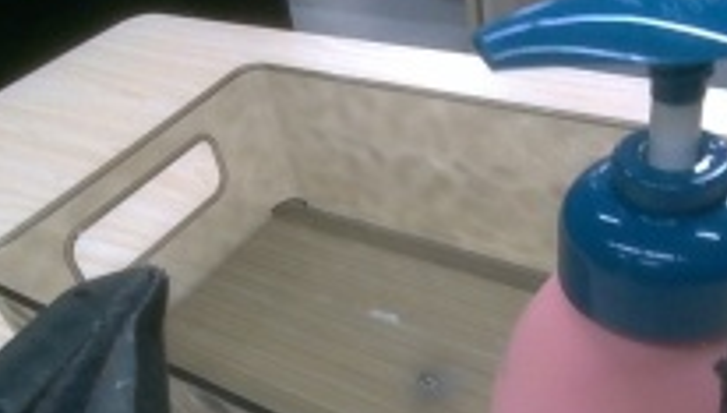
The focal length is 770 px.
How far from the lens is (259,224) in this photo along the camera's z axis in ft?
1.225

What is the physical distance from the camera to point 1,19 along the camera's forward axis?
45.84 inches

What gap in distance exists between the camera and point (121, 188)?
0.304 meters

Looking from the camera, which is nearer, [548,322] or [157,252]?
[548,322]

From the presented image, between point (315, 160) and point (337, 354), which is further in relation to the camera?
point (315, 160)

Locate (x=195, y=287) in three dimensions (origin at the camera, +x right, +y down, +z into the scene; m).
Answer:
(-0.076, 0.037, 0.348)

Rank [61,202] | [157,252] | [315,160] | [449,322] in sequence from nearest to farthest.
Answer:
[61,202], [449,322], [157,252], [315,160]

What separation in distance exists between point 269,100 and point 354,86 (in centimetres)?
4.9

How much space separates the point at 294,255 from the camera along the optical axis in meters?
0.356

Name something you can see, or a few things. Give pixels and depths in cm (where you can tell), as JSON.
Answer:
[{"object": "bin", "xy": [160, 199]}, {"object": "blue pump", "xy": [654, 19], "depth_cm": 11.0}]

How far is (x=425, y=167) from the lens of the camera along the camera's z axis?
0.330 m

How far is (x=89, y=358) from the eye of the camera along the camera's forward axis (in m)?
0.077

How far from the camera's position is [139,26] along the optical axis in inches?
24.69

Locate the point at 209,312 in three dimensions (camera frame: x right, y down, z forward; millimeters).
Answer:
(-67, 47, 334)

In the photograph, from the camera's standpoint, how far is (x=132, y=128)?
1.595 ft

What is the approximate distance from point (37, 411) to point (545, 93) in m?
0.407

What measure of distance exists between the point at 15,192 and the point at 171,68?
0.150m

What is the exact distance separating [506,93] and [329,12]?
1780mm
